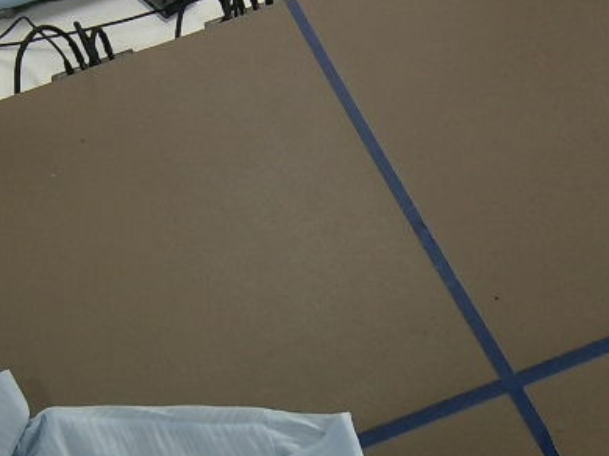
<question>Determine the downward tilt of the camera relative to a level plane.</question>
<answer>55°</answer>
